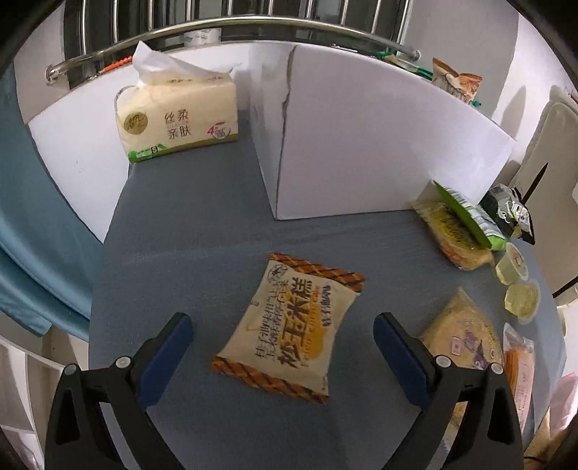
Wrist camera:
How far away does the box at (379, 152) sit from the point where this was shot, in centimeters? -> 12.5
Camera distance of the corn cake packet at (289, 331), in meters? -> 0.102
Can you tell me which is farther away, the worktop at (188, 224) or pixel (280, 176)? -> worktop at (188, 224)
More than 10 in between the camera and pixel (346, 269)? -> nope
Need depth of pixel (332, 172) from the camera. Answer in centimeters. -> 13.3
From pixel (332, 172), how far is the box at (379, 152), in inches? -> 1.4
